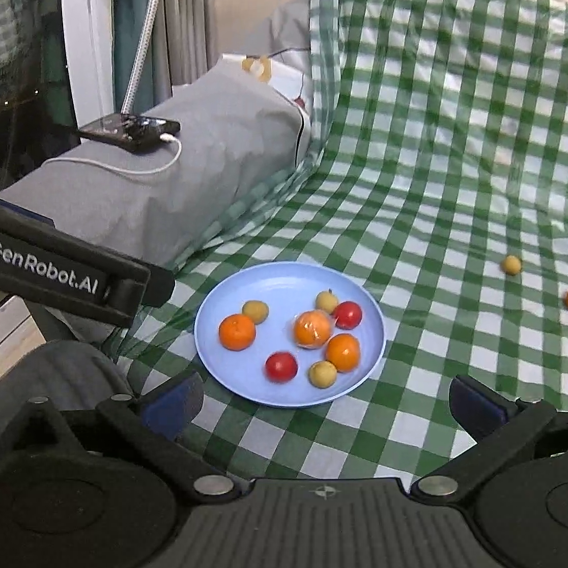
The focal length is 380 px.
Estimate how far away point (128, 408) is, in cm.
8.2
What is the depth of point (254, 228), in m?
0.549
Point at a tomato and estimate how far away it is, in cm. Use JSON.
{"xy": [280, 366], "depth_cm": 34.8}
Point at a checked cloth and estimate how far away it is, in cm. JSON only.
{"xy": [486, 120], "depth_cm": 62.2}
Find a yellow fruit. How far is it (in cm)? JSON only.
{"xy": [257, 310], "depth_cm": 40.2}
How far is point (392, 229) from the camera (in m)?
0.559
